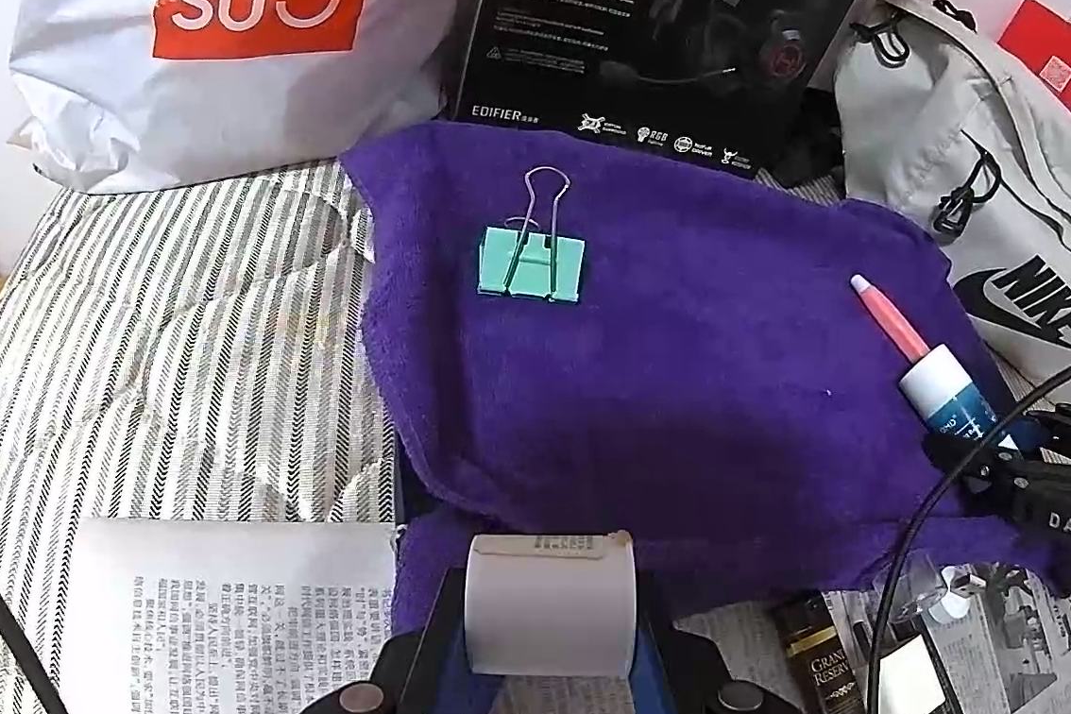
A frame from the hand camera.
Since the purple fleece cloth at (711, 403) won't move, the white paper roll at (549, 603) must go to the right in the image to meet it.
In this picture, the teal binder clip is positioned, with respect to the purple fleece cloth at (711, 403), to the left.
Pushing the purple fleece cloth at (711, 403) to the white paper roll moves it, in depth from the camera, closer
